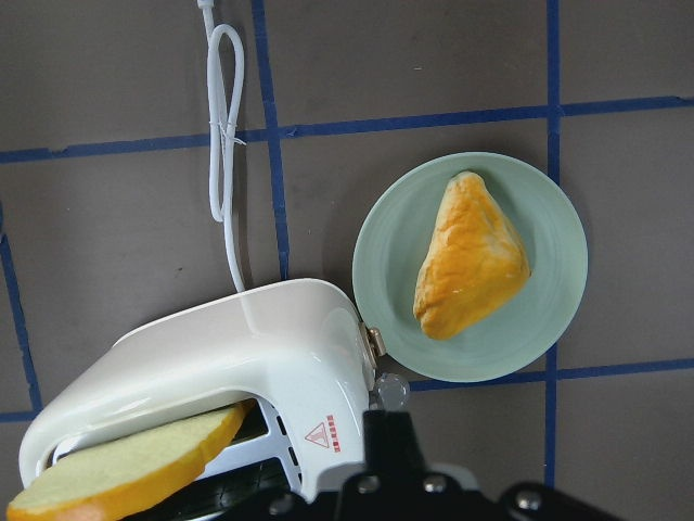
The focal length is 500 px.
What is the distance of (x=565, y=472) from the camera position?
49.4cm

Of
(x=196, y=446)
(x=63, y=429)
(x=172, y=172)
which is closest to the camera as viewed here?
(x=196, y=446)

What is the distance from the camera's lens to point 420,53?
1.353ft

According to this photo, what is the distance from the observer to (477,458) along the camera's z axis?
0.488 meters

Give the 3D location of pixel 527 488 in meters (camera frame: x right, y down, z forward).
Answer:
(0.037, 0.049, 0.106)

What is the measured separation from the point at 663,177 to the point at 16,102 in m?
0.556

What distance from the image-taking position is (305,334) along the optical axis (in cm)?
31.9

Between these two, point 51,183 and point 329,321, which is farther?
point 51,183

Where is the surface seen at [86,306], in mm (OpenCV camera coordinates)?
(-243, 45, 456)

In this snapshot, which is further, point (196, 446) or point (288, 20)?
point (288, 20)

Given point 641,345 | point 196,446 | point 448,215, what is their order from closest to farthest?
point 196,446, point 448,215, point 641,345

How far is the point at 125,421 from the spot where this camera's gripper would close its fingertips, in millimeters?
205

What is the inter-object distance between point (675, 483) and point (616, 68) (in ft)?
1.333

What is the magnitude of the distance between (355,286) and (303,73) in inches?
7.16

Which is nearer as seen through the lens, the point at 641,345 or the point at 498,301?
the point at 498,301

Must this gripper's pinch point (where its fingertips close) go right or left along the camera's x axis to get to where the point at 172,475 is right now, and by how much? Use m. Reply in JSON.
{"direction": "left", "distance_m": 0.097}

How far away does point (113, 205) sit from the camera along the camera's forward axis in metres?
0.436

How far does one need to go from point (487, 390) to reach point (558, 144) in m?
0.232

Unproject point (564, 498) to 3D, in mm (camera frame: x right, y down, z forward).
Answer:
(45, 51, 106)

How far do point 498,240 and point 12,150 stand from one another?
41.5 cm

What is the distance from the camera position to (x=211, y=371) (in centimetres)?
29.9

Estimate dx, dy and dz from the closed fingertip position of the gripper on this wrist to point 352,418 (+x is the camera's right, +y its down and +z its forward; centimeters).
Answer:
(-1.1, 3.8, 14.4)

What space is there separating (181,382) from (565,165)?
351mm

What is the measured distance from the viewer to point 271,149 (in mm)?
427

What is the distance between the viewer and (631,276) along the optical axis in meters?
0.453

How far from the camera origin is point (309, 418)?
0.301 metres

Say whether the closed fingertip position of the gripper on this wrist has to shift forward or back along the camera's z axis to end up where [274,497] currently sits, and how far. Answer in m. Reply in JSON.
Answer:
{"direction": "back", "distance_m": 0.055}
